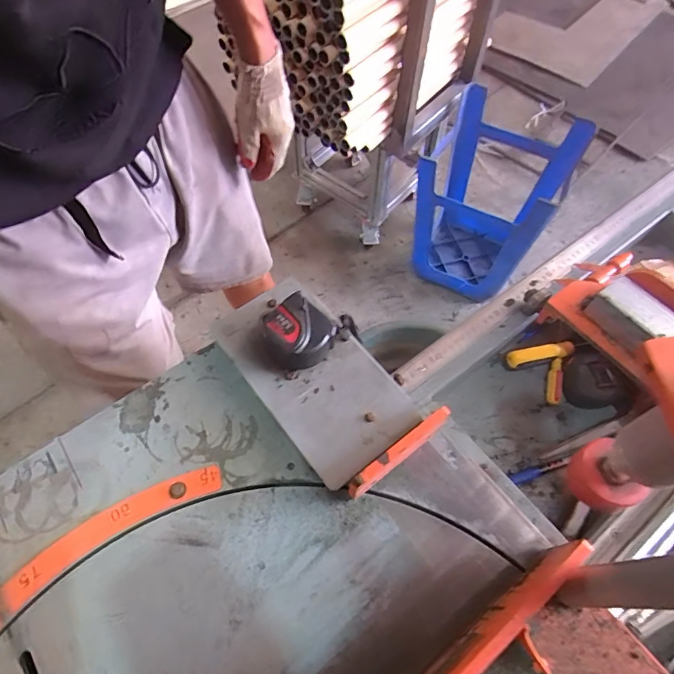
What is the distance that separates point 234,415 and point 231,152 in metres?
0.42

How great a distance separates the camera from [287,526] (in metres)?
0.40

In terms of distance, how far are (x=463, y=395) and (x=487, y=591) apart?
9.44 inches

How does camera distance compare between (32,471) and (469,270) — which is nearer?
(32,471)

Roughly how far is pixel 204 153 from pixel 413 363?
0.38 m

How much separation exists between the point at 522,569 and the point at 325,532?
16.7cm

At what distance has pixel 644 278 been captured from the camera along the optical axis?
49.9 centimetres

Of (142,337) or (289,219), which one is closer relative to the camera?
(142,337)

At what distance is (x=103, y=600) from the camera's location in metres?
0.37

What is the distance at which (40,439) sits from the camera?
1.16m

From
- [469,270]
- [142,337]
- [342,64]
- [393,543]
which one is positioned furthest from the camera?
[469,270]

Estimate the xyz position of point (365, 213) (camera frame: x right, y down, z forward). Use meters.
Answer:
(0.083, -0.364, 1.369)

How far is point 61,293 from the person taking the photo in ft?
1.76

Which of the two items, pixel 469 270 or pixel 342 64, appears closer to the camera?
pixel 342 64

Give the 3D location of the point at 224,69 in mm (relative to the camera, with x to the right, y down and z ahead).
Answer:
(-254, -604, 1052)

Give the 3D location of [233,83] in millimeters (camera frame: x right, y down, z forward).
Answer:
(-240, -587, 1081)

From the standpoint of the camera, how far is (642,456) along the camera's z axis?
0.24 m

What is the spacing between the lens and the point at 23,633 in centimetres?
35.9

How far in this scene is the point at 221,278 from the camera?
80.4cm

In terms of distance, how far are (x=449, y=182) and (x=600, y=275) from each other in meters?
0.86

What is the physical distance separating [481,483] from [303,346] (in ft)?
0.67

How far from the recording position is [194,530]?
400 mm

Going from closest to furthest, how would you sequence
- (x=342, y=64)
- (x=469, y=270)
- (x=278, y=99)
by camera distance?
(x=278, y=99)
(x=342, y=64)
(x=469, y=270)
